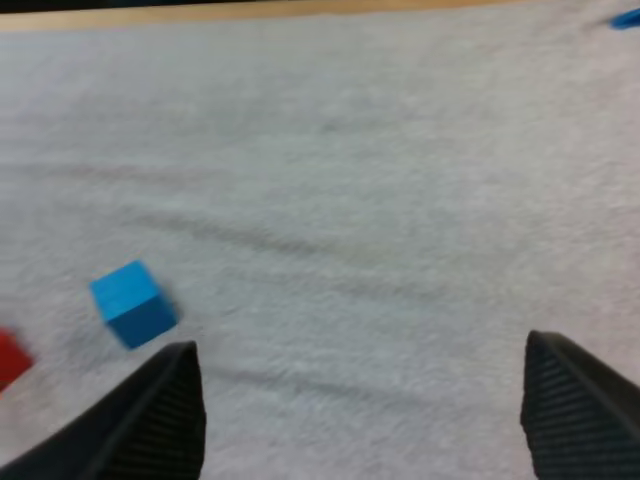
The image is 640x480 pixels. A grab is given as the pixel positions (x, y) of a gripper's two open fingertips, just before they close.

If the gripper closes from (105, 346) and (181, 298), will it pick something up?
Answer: Yes

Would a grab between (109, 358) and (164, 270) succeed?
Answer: Yes

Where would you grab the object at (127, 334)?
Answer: [[98, 334], [178, 289]]

